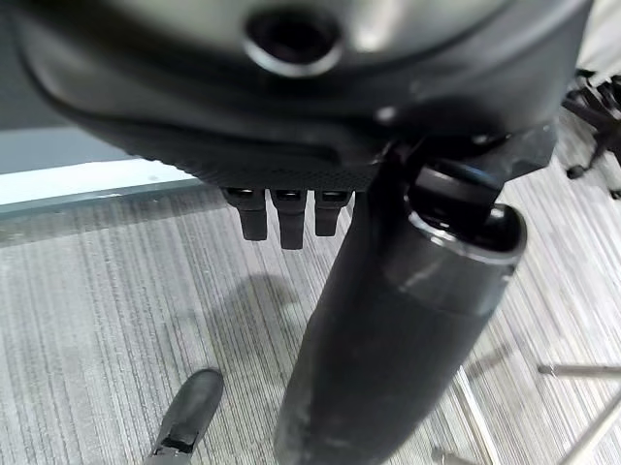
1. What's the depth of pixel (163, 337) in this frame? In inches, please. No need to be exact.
20 in.
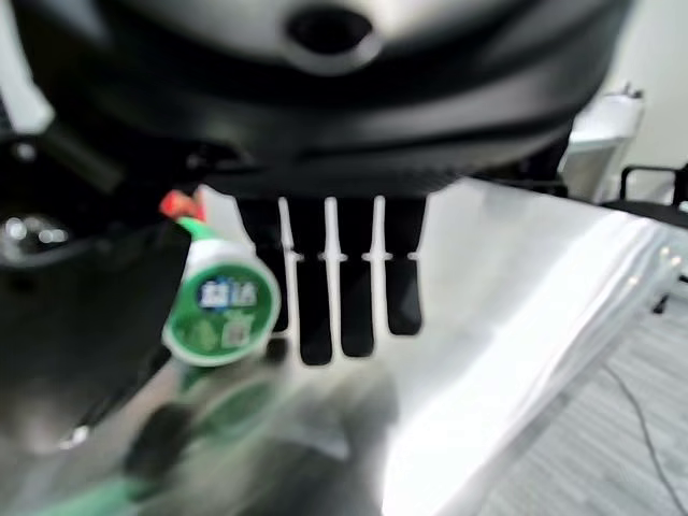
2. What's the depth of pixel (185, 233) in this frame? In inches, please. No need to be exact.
3 in.
